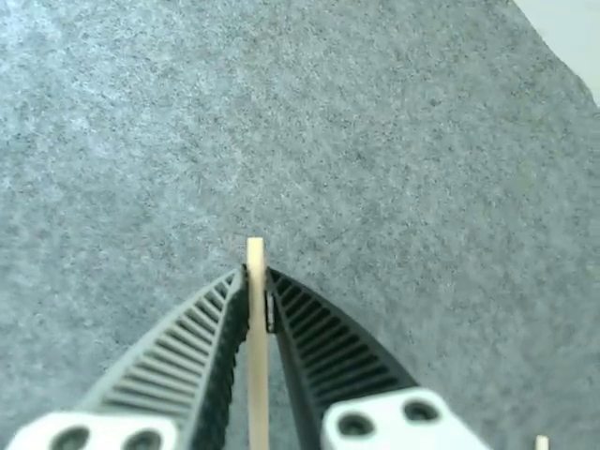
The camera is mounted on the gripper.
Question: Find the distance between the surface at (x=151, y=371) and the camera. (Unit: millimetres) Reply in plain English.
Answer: The picture puts the surface at (x=151, y=371) at a depth of 89 mm.

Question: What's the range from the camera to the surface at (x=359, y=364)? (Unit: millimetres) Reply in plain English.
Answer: The surface at (x=359, y=364) has a depth from the camera of 88 mm.

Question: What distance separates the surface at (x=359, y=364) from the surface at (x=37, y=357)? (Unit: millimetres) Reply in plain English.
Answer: The Euclidean distance from the surface at (x=359, y=364) to the surface at (x=37, y=357) measures 127 mm.

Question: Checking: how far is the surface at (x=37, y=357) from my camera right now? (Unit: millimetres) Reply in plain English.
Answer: The distance from the camera to the surface at (x=37, y=357) comes out to 155 mm.

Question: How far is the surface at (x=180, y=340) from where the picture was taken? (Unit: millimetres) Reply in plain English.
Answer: The surface at (x=180, y=340) appears at a camera distance of 97 mm.

